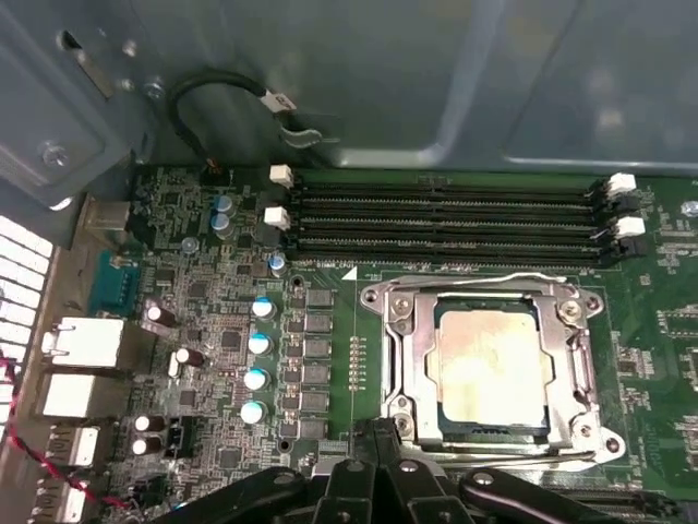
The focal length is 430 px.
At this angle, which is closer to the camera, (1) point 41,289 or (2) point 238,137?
(1) point 41,289

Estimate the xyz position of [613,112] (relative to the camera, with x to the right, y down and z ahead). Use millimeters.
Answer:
(103, -59, 165)

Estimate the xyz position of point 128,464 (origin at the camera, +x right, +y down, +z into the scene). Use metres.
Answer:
(-0.084, 0.076, 0.164)

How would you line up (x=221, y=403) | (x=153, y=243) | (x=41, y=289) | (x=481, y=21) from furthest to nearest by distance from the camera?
(x=153, y=243)
(x=221, y=403)
(x=41, y=289)
(x=481, y=21)

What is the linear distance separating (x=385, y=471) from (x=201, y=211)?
141 mm

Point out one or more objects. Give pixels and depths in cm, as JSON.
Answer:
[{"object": "green motherboard", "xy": [208, 329], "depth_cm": 18.2}, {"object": "cpu", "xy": [488, 366], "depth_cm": 16.8}]

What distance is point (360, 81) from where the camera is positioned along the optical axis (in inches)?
6.24

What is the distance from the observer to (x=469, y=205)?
7.71 inches

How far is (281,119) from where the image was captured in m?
0.177

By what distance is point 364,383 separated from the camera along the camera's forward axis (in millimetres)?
174

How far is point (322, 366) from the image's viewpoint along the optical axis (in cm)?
17.0

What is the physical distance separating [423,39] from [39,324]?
0.162 meters

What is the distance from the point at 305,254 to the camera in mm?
187

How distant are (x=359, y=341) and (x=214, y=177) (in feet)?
0.339

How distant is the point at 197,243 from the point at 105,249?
38 mm

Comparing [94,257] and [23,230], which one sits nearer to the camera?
[23,230]

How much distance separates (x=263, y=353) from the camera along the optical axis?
173 mm

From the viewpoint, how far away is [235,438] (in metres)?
0.168
